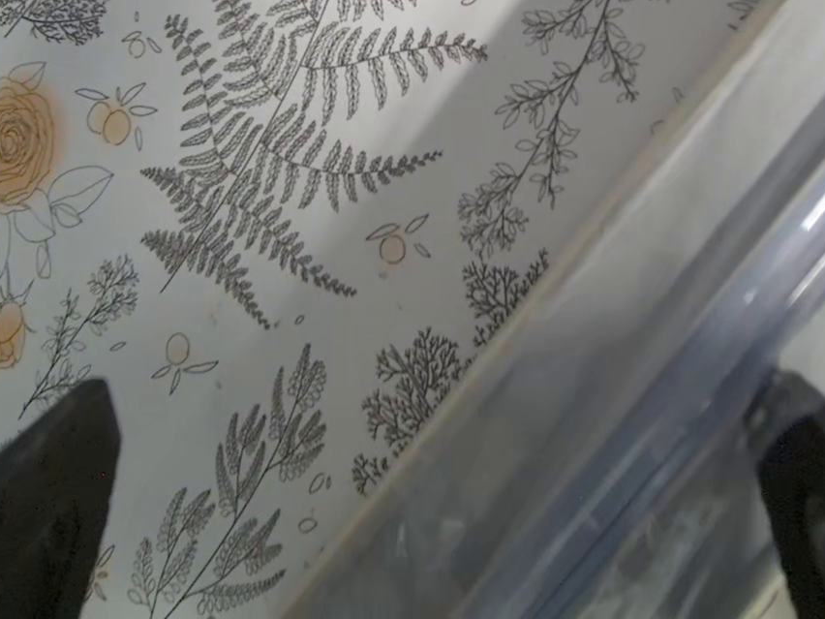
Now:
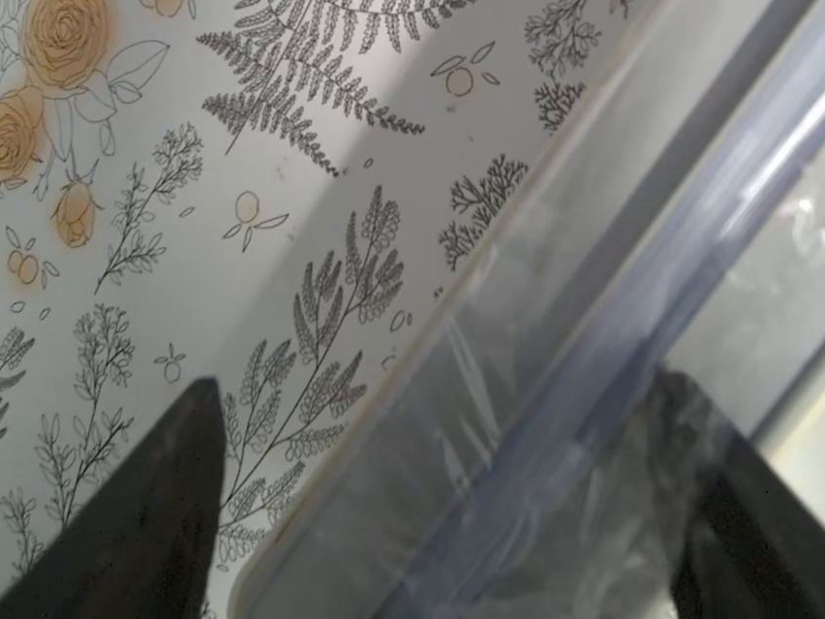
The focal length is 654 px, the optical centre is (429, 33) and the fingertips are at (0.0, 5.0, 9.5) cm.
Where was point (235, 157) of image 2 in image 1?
[170, 296]
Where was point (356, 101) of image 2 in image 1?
[292, 255]
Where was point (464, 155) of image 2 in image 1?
[392, 324]
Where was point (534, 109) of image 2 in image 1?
[462, 287]
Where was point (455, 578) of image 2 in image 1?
out of view
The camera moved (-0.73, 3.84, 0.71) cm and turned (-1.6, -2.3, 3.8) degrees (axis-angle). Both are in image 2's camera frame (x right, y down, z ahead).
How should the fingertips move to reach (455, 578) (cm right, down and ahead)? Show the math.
In image 1: out of view, so can't triangulate
Estimated depth ≈ 9.9 cm
Right of the camera ≈ 0.4 cm
Down from the camera ≈ 7.7 cm
From the fingertips = (right, down, depth) − fingertips = (0.4, 7.7, 9.9) − (0.0, 5.0, 9.5) = (0.4, 2.7, 0.4) cm
Between the fingers? no
